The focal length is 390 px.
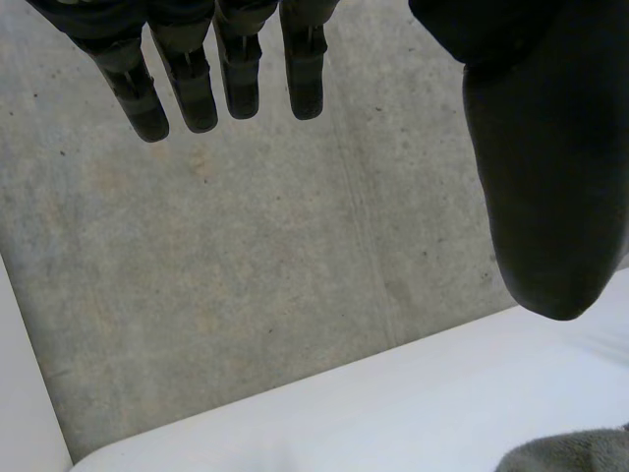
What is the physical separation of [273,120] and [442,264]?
0.403 m

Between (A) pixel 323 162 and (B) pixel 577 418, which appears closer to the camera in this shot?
(B) pixel 577 418

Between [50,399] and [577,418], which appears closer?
[577,418]

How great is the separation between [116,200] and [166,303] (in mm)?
185

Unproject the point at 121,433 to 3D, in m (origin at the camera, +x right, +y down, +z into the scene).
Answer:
(-0.321, 0.321, 0.632)

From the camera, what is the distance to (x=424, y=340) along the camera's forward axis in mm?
711

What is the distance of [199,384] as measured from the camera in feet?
2.140

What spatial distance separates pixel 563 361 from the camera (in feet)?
1.779

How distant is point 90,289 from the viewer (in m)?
0.614

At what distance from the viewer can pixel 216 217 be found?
2.113 ft

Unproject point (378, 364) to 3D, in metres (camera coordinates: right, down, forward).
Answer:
(0.110, 0.217, 0.667)

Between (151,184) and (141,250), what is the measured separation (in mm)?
108

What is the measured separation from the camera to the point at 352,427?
0.522m

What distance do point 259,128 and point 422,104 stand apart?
0.975ft

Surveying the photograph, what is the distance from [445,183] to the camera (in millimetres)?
716

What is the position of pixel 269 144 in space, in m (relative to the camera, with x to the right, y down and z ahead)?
(-0.077, -0.161, 0.653)

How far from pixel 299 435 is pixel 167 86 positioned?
1.866 feet

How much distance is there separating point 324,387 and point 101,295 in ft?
1.286

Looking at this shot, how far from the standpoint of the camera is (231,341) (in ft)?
2.162

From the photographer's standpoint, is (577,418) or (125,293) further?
(125,293)

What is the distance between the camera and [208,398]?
2.152 feet
